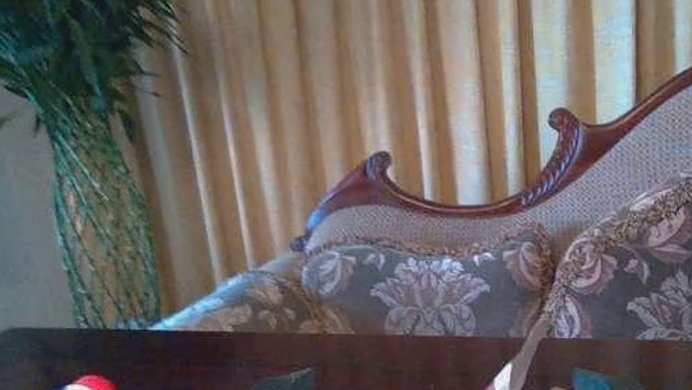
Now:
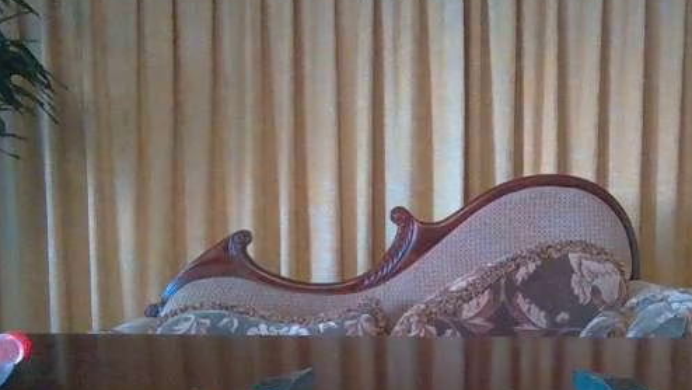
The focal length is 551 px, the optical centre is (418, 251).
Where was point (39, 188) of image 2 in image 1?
[182, 123]
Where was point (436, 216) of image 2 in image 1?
[603, 116]
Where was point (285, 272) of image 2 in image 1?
[429, 196]
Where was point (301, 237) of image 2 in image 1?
[443, 151]
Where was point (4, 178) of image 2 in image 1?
[151, 116]
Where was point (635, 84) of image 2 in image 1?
out of view
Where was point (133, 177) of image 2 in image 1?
[265, 101]
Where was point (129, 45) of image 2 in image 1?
out of view
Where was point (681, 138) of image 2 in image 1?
out of view
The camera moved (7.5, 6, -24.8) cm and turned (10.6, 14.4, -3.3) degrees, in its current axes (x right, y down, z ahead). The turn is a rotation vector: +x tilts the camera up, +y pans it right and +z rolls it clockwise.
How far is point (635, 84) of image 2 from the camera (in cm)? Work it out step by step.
In image 1: out of view, so can't triangulate
Estimated depth: about 236.4 cm
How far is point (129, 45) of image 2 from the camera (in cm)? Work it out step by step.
In image 1: out of view, so can't triangulate
Estimated depth: about 238.5 cm
